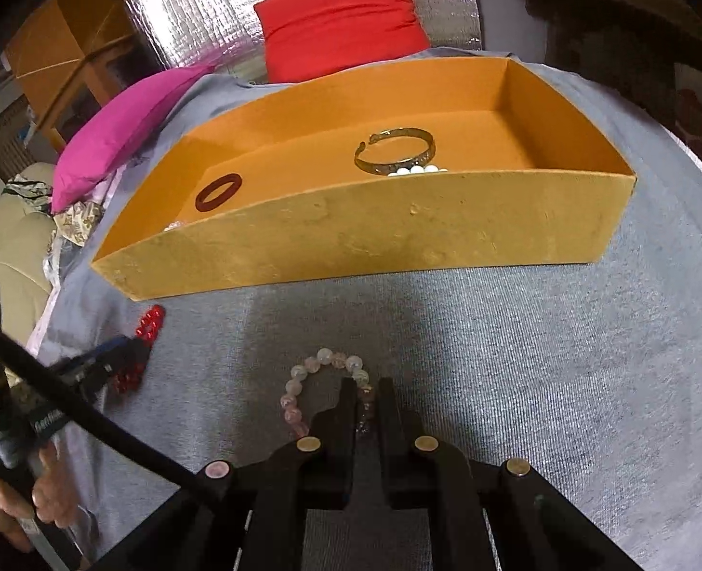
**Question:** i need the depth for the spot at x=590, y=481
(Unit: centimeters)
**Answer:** 7.0 cm.

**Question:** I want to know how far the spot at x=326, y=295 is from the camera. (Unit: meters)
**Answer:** 0.161 m.

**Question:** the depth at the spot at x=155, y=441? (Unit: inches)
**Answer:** 5.5 in.

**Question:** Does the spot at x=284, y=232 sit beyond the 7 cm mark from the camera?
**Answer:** Yes.

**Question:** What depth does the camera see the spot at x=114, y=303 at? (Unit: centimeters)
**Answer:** 24.8 cm.

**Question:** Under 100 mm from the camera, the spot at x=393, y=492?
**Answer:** Yes.

